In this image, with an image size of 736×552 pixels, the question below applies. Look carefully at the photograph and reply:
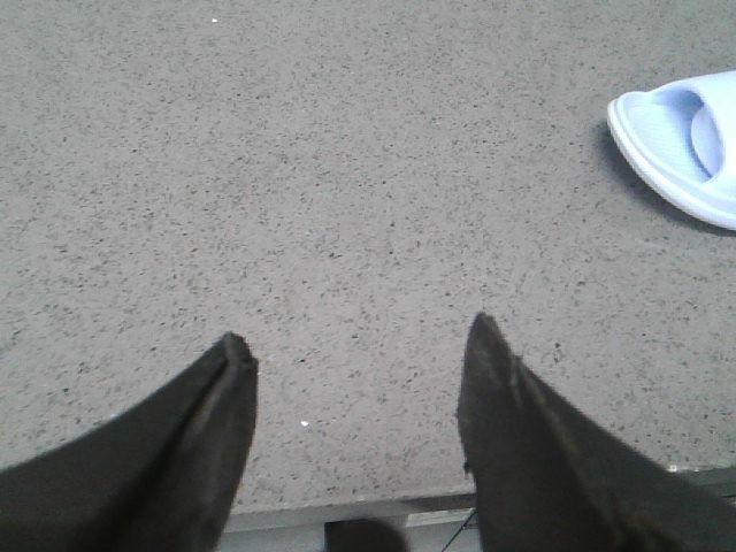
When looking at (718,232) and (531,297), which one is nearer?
(531,297)

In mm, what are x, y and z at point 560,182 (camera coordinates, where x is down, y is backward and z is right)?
(-42, -349, 118)

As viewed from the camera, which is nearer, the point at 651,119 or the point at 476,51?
the point at 651,119

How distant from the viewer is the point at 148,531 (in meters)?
0.071

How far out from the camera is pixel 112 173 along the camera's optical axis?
356 millimetres

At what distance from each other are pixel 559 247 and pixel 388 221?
0.099m

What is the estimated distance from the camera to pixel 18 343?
289 millimetres

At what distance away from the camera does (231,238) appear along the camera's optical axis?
0.325m

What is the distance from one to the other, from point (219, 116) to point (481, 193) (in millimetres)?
185

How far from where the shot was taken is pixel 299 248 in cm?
32.1

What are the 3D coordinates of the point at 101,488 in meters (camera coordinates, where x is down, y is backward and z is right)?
(0.027, -0.065, -0.030)

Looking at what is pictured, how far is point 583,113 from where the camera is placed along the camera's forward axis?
0.385 metres

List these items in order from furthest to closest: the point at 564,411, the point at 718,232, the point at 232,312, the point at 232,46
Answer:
the point at 232,46 → the point at 718,232 → the point at 232,312 → the point at 564,411

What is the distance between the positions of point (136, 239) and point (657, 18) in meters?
0.418

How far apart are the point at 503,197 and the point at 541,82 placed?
0.377 feet

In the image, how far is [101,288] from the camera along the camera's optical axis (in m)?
0.307

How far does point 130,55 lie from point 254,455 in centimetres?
31.8

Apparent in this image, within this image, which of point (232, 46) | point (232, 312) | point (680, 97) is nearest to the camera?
point (232, 312)

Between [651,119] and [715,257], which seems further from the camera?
[651,119]

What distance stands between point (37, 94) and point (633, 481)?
1.460 feet

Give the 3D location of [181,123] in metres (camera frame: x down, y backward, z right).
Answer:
(-0.085, -0.382, -0.126)

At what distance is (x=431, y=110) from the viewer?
0.387 metres

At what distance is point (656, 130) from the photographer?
338mm
